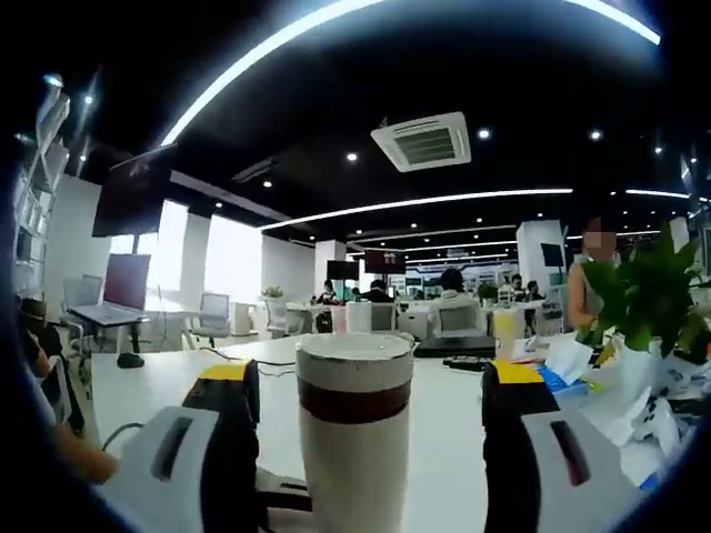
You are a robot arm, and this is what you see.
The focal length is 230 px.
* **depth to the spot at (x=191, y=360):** 55 centimeters
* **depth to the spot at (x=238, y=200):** 409 centimeters
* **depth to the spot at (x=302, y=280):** 621 centimeters
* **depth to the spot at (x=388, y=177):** 378 centimeters
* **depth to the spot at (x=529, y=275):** 443 centimeters
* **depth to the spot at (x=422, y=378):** 59 centimeters
